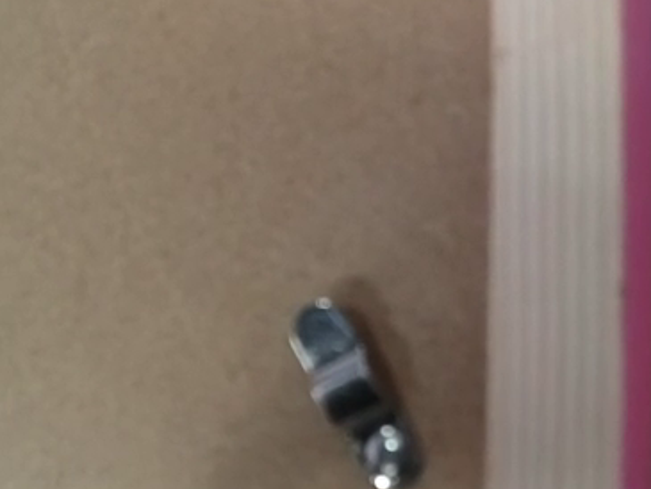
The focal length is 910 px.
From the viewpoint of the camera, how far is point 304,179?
11.0 centimetres

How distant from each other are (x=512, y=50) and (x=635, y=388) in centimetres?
3.7

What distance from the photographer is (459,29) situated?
3.96 inches

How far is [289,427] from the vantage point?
0.111 metres

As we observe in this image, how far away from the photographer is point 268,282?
11.3cm

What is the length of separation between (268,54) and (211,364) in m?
0.040

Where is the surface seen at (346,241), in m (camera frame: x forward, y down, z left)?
(0.107, 0.000, -0.003)

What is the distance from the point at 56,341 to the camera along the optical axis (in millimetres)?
131

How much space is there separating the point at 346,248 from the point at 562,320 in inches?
1.17

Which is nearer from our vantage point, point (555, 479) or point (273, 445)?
point (555, 479)

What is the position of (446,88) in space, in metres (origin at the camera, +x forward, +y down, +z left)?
(0.101, -0.018, -0.014)

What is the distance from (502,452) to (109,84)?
7.4cm

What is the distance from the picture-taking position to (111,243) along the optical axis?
0.126 metres

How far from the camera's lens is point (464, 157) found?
0.328ft

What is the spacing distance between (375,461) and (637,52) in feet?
0.175

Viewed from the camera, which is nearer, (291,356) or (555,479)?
(555,479)

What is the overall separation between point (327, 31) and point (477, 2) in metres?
0.019

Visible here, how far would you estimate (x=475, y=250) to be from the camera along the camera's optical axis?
99mm

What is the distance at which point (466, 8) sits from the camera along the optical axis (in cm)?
10.0

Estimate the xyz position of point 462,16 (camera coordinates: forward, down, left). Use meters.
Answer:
(0.100, -0.026, -0.015)

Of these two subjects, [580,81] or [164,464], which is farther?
[164,464]
